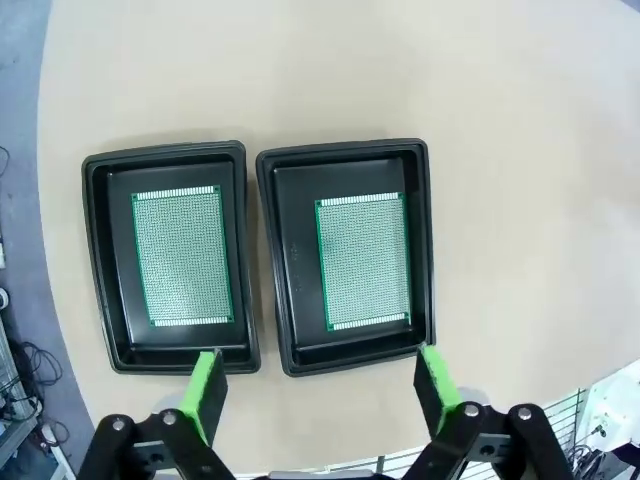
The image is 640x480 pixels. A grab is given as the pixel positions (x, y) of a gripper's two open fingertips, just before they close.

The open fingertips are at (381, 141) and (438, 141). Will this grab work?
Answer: No

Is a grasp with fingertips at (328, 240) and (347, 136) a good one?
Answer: Yes

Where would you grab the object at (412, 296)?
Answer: [[351, 260], [438, 253]]

